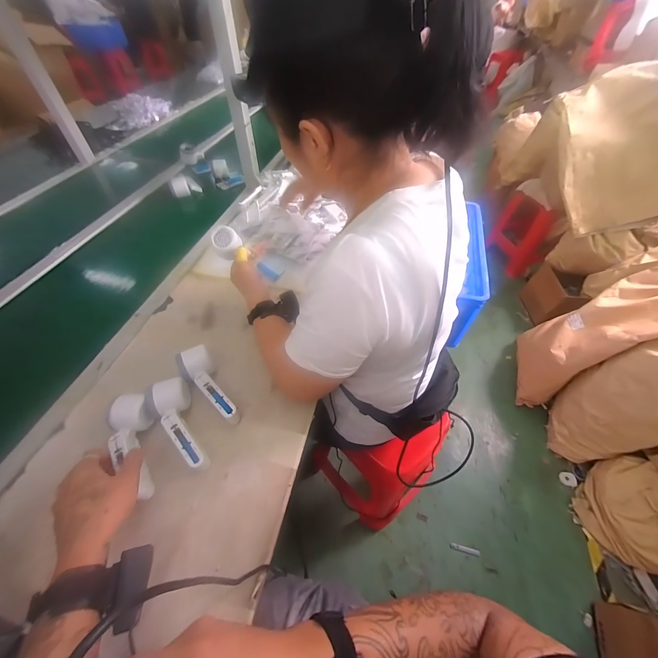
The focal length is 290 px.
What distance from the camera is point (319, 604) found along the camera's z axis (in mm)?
483

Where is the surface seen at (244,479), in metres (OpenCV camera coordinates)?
(-0.130, 0.231, 0.450)

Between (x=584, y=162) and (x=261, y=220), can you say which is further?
(x=584, y=162)

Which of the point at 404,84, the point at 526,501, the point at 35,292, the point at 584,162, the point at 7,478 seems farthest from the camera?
the point at 584,162

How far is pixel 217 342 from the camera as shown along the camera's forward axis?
585mm

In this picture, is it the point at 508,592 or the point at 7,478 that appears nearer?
the point at 7,478

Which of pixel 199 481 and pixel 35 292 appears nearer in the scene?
pixel 199 481

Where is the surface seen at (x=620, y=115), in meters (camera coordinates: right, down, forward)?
(1.166, -0.856, 1.174)

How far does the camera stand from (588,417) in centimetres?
104.0

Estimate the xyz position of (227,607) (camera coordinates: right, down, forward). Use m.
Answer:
(-0.125, 0.343, 0.361)

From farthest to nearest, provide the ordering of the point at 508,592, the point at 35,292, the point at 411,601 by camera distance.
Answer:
the point at 508,592
the point at 35,292
the point at 411,601

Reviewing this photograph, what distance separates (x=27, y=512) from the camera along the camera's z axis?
0.420 meters

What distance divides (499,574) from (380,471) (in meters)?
0.545

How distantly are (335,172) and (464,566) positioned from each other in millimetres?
1179

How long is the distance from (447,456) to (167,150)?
1.811m

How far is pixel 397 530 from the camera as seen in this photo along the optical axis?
98.6 centimetres

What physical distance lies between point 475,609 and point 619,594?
41.39 inches

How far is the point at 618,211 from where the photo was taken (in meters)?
1.253

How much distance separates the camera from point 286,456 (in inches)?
18.53

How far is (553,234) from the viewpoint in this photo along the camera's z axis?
4.922ft

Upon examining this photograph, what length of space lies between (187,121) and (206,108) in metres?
0.125

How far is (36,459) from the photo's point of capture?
1.432ft

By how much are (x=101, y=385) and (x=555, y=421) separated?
4.756 feet
